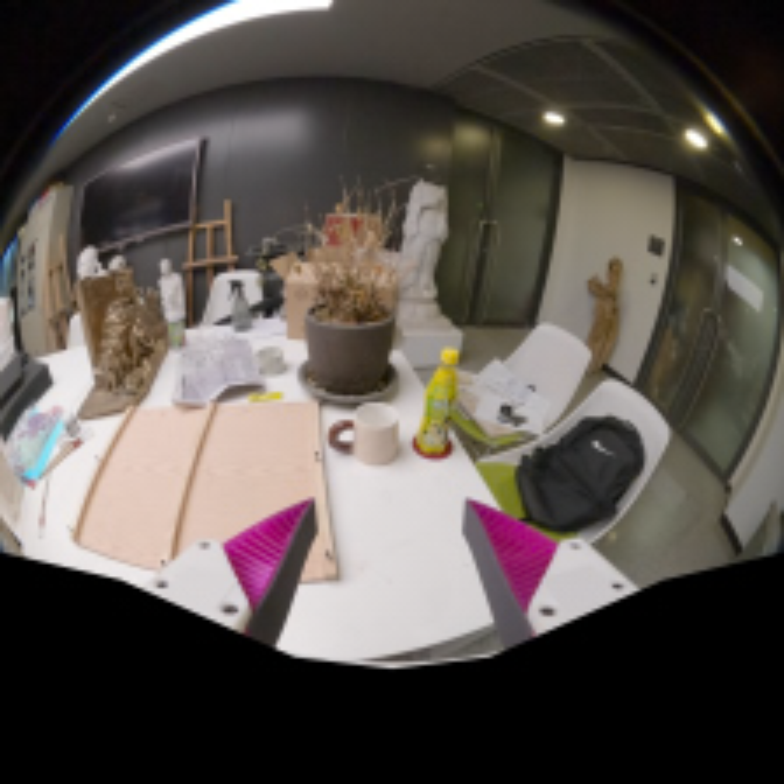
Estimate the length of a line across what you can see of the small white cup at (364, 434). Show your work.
Actual span: about 11.8 cm
Edge pixels: (364, 404), (364, 463)
Apparent span = 463 - 404 = 59 px
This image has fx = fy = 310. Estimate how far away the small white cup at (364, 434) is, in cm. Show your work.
Depth = focal length * actual span / apparent span = 310 * 11.8 / 59 = 62.0 cm
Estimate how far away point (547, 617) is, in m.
0.06
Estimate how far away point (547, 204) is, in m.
2.98
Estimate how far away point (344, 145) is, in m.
1.98
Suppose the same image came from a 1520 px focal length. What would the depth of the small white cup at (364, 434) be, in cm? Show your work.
Depth = focal length * actual span / apparent span = 1520 * 11.8 / 59 = 304.0 cm
